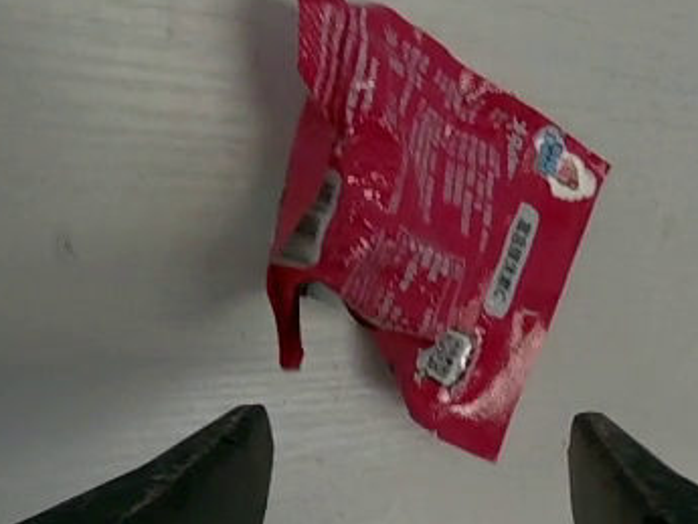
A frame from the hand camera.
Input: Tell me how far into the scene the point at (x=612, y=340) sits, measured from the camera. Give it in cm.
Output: 23.5cm
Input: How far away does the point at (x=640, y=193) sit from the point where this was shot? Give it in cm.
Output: 22.9cm
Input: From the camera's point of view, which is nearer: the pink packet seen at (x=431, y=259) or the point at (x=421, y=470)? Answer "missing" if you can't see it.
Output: the pink packet seen at (x=431, y=259)
